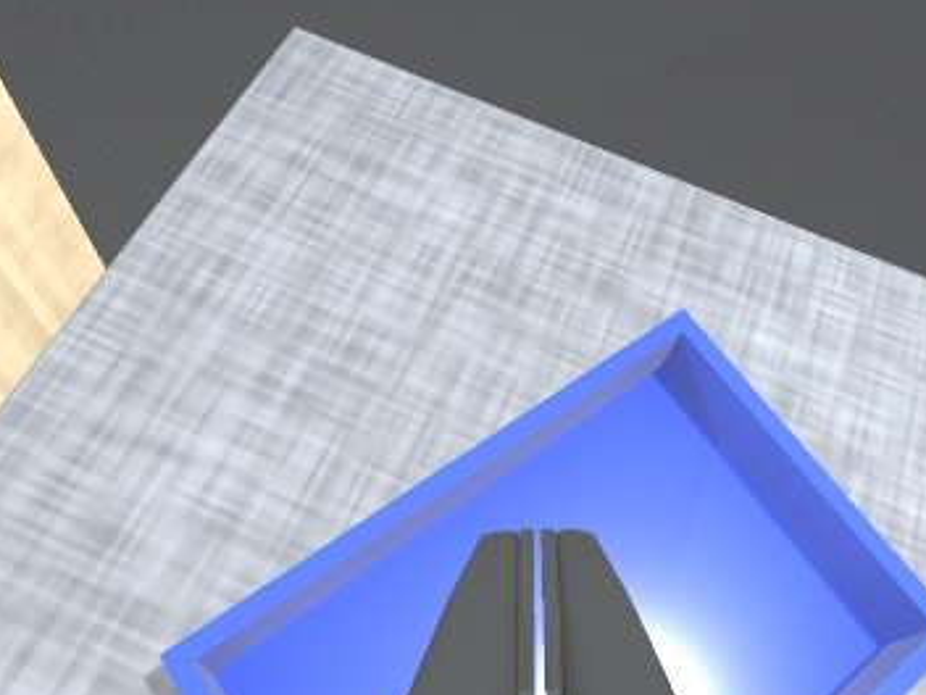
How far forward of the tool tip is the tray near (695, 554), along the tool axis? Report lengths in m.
0.218

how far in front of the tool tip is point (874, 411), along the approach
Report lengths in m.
0.271

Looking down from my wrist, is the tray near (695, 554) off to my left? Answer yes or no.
No.

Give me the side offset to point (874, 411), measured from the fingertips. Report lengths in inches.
right: 6.0

